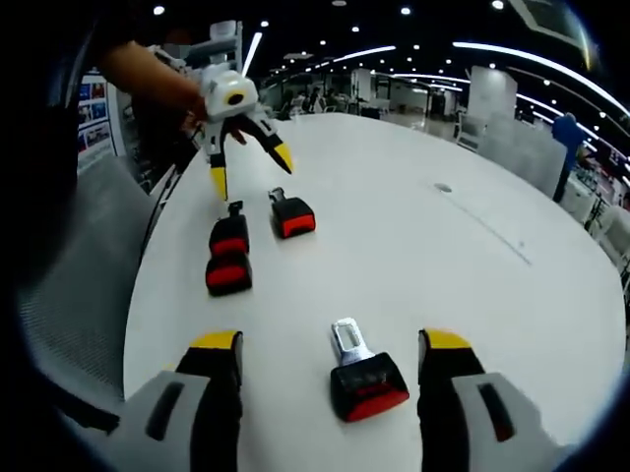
Question: how far away is the point at (429, 78) from the point at (264, 371)
1. 3821 millimeters
2. 6743 millimeters
Answer: 2.

Question: The point at (423, 206) — depth?
1. 209 millimeters
2. 521 millimeters
3. 330 millimeters
4. 132 millimeters
Answer: 3.

Question: How far is the point at (383, 305) to the point at (282, 165)?
1. 234 millimeters
2. 804 millimeters
3. 1489 millimeters
4. 434 millimeters
Answer: 1.

Question: The point at (383, 305) or the point at (282, 165): which one is nearer the camera?
1. the point at (383, 305)
2. the point at (282, 165)
Answer: 1.

Question: Who's farther from the camera here, the point at (181, 318) or the point at (255, 397)?
1. the point at (255, 397)
2. the point at (181, 318)
Answer: 2.

Question: I'm trying to figure out how much farther back the point at (429, 78) is than the point at (264, 371). Any idea?
1. 5956 millimeters
2. 3770 millimeters
Answer: 2.

